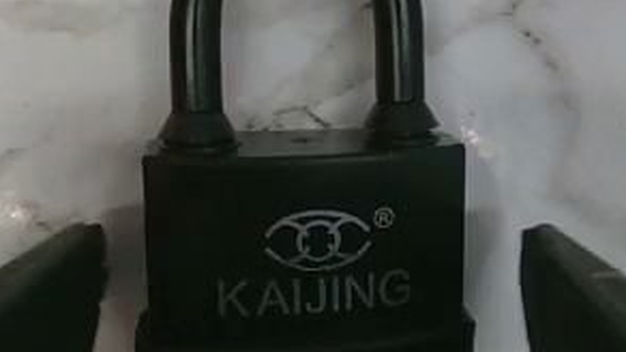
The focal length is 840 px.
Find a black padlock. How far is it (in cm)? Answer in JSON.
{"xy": [305, 318], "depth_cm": 13.4}
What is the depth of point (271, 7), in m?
0.15
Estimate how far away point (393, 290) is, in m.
0.14
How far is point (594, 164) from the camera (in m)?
0.16
